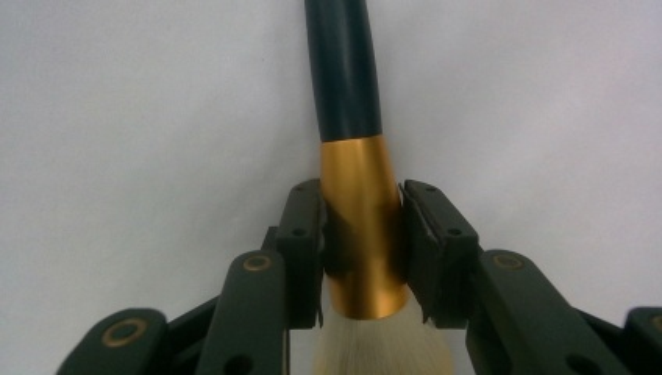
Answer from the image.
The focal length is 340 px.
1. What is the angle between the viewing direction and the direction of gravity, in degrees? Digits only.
16
